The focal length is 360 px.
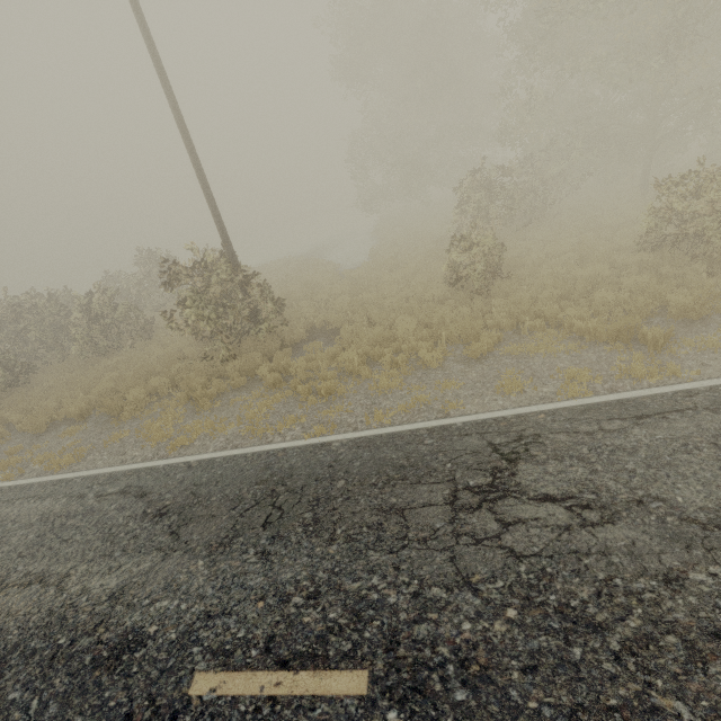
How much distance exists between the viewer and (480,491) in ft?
15.3

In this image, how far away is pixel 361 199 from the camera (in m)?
33.1

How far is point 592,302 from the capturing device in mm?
9375

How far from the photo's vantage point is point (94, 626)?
4.32 meters

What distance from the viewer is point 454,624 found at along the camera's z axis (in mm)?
3402

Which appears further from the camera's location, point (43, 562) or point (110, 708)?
point (43, 562)

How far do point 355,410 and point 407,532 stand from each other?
11.0 ft

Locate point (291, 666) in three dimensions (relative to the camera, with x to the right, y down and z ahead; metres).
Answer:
(-0.66, 2.91, 3.43)

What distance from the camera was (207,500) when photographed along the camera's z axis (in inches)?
230

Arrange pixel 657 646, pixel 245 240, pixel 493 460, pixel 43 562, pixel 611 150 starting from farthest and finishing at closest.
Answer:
1. pixel 245 240
2. pixel 611 150
3. pixel 43 562
4. pixel 493 460
5. pixel 657 646

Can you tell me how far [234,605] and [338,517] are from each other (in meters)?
1.52

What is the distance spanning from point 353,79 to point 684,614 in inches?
1310

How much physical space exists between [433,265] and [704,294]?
926 centimetres

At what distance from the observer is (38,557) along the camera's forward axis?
563 cm

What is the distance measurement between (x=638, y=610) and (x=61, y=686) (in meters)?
5.75

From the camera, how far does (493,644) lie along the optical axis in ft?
10.5

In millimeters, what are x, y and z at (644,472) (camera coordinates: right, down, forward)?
(3421, 1348, 4336)

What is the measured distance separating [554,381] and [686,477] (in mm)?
2727

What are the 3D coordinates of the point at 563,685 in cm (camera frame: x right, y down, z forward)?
(161, 257, 285)

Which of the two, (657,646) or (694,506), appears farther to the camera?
(694,506)

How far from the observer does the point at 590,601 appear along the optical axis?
130 inches

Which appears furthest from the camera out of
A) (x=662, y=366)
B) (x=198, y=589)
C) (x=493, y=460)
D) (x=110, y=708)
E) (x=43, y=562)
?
(x=662, y=366)

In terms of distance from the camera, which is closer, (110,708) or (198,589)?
(110,708)
